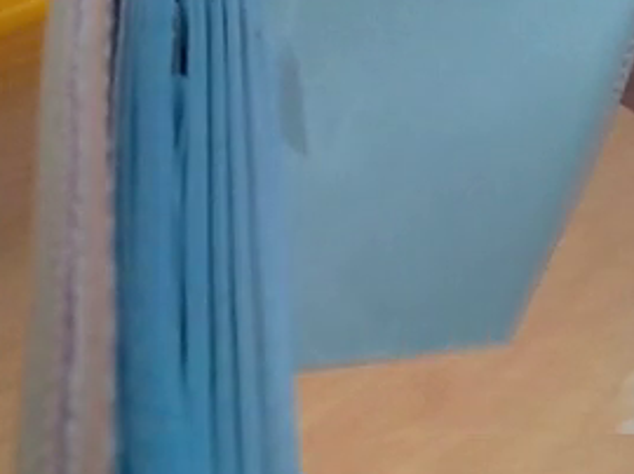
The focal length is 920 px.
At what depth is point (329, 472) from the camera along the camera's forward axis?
1.199 feet

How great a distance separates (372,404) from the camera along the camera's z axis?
0.390 meters

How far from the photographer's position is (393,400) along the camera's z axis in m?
0.395

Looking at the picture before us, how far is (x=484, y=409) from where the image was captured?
1.347 feet

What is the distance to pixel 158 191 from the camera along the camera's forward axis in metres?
0.067

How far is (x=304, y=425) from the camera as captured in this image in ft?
1.219

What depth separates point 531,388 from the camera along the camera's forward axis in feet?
1.402
